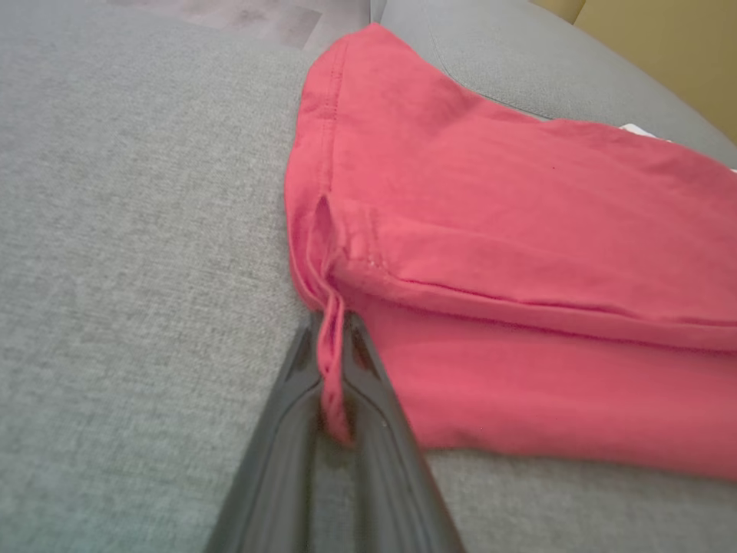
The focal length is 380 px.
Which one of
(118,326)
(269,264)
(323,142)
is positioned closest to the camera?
(118,326)

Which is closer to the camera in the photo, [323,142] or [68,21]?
[323,142]

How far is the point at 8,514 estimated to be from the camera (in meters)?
0.057

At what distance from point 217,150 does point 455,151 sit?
0.109 meters

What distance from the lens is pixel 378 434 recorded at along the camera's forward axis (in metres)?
0.067

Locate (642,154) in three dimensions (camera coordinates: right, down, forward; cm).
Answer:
(15.9, -7.1, 23.3)

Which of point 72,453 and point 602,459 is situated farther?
point 602,459

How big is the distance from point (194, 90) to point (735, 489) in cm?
24.6

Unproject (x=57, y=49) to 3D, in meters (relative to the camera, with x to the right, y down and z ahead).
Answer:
(-0.151, -0.111, 0.167)

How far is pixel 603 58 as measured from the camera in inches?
31.10

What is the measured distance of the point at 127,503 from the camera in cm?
6.4

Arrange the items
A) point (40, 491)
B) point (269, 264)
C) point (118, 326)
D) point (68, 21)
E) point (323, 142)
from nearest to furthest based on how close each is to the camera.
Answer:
point (40, 491) → point (118, 326) → point (269, 264) → point (323, 142) → point (68, 21)

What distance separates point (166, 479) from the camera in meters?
0.069

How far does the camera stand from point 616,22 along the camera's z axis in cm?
111.9

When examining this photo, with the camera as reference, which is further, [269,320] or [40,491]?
[269,320]

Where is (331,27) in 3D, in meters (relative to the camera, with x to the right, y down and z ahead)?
(-0.176, -1.165, 1.777)

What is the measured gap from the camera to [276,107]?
178mm

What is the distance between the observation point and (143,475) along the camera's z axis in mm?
68

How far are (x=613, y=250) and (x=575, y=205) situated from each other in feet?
0.091

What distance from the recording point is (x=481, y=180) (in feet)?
0.567

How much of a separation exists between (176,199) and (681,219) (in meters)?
0.224

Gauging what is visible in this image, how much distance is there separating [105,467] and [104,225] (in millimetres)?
68
